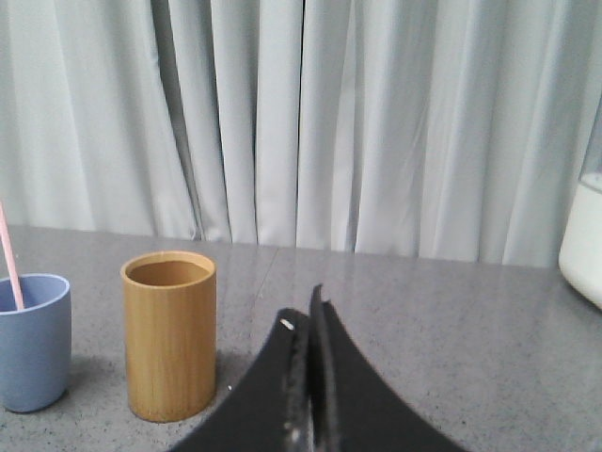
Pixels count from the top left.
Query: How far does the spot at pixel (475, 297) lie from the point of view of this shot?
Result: approximately 684 mm
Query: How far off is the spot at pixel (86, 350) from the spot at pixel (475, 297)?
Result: approximately 523 mm
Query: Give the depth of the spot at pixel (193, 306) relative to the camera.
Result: approximately 392 mm
